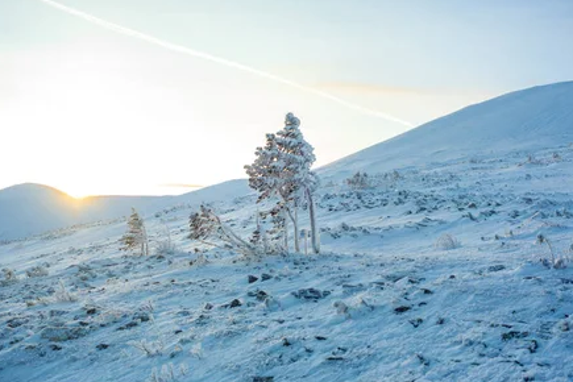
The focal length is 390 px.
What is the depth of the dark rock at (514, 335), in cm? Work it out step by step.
Edge pixels: (500, 336), (528, 332)
Actual span ≈ 39.0 cm
Apparent span = sqrt((528 - 500)^2 + (336 - 332)^2) = 28 px
Depth = focal length * actual span / apparent span = 390 * 39.0 / 28 = 543.2 cm
